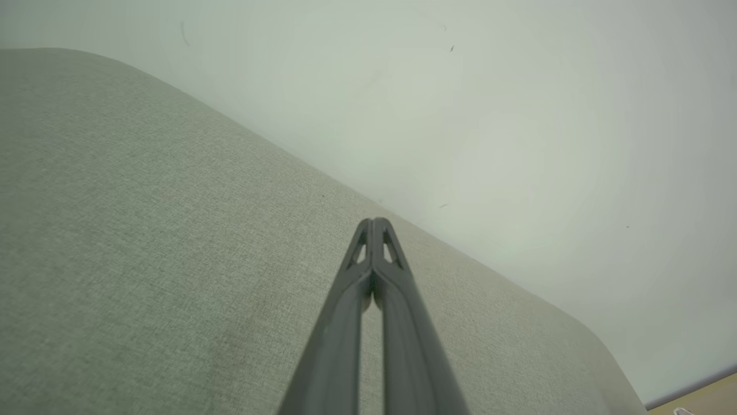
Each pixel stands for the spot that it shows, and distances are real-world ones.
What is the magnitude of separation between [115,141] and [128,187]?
2.29 inches

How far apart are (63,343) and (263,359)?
0.328 ft

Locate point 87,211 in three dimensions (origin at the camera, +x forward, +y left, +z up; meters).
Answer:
(0.179, 0.184, -0.008)

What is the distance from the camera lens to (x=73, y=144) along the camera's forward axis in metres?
0.209

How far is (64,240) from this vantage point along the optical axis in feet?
0.525

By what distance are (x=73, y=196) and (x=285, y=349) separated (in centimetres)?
17.5

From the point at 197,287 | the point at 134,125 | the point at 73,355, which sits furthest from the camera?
the point at 134,125

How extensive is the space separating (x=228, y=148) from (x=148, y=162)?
0.278 ft

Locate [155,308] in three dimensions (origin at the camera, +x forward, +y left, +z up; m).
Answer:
(0.164, 0.125, -0.065)

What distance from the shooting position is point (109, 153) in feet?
0.725

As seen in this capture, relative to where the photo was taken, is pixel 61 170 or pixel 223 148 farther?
pixel 223 148

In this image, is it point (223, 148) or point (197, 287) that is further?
point (223, 148)

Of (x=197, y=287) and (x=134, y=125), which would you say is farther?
(x=134, y=125)

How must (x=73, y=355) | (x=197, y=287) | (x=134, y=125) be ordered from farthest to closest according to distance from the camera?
(x=134, y=125)
(x=197, y=287)
(x=73, y=355)

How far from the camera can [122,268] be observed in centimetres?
16.7

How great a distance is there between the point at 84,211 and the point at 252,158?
160 millimetres

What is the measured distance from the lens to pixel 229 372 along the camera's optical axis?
0.528 ft

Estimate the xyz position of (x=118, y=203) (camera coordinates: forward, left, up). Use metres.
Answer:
(0.195, 0.177, -0.003)

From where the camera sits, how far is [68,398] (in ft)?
0.384

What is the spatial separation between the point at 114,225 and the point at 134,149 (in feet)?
0.291

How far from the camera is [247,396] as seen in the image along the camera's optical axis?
0.157 meters

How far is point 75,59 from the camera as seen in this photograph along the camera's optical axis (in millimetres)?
289

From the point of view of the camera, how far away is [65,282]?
146 millimetres
